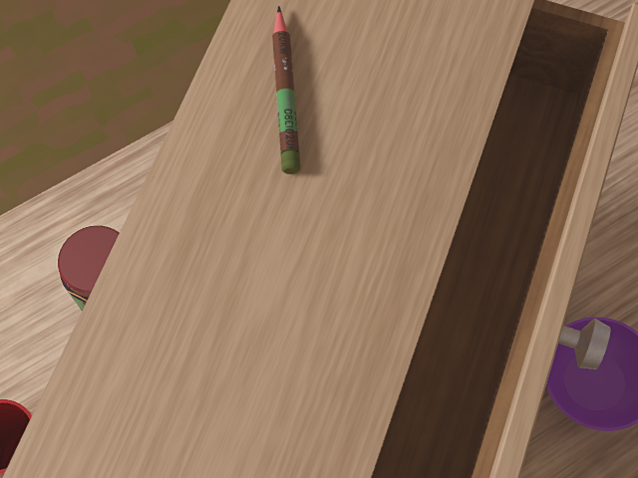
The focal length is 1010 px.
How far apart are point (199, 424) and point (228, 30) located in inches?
8.66

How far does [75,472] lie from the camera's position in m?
0.469

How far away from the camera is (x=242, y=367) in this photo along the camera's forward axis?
19.18 inches

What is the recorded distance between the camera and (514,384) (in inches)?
20.03

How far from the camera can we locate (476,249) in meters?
0.617

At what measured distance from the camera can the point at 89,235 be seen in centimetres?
92.5

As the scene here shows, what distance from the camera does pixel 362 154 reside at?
1.740 feet

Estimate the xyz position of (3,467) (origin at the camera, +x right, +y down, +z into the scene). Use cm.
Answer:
(-30.7, 22.3, 98.9)

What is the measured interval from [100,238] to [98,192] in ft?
0.636

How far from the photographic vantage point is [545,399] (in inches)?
39.73

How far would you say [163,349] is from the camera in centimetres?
49.1

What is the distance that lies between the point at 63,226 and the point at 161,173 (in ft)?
1.956

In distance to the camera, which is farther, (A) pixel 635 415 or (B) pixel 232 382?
(A) pixel 635 415

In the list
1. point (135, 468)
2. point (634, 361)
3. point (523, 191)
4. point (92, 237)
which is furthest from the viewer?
point (634, 361)

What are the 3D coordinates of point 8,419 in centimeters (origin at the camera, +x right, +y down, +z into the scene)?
(-29.2, 17.0, 95.4)

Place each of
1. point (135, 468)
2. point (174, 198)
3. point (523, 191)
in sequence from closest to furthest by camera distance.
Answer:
point (135, 468)
point (174, 198)
point (523, 191)

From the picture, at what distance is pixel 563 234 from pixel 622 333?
51.9 centimetres

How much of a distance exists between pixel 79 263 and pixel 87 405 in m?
0.450

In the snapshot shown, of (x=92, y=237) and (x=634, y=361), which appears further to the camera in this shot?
(x=634, y=361)

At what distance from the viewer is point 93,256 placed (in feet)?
3.009

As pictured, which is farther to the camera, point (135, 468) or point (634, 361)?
point (634, 361)

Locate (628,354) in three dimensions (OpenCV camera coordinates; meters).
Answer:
(0.309, 0.115, 1.012)

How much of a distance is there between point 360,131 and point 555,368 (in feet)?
1.810
